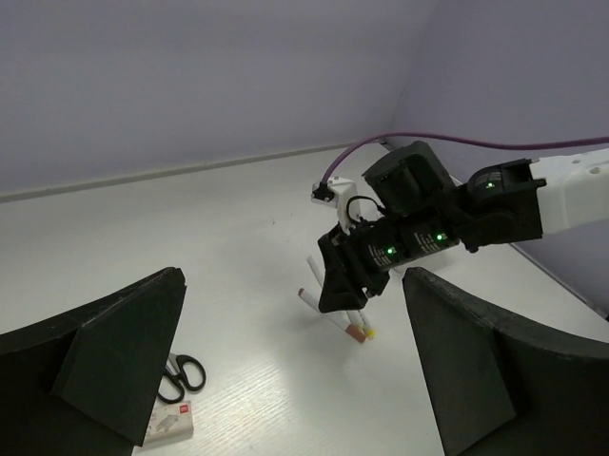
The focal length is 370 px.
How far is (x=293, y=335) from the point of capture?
1.686 ft

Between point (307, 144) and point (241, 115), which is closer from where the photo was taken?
point (241, 115)

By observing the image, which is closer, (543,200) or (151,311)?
(151,311)

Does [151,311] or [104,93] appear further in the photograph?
[104,93]

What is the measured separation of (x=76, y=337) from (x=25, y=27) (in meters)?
0.614

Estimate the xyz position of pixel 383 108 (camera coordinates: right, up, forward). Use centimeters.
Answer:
(21.1, 34.3, 101.9)

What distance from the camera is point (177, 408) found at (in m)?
0.399

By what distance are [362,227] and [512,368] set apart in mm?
377

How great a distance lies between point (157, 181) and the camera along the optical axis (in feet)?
2.288

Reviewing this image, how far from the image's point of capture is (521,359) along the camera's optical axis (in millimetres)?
68

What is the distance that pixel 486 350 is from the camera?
81 mm

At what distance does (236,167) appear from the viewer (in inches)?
31.14

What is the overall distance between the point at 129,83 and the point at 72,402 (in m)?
0.658

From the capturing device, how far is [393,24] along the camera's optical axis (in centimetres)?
84.0

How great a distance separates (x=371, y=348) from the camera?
52.8 centimetres

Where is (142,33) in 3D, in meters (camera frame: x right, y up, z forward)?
(-0.260, 0.316, 0.582)

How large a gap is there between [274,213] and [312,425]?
38.5 cm

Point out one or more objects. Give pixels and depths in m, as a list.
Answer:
- pens (351, 326): 0.545 m
- scissors (181, 375): 0.435 m
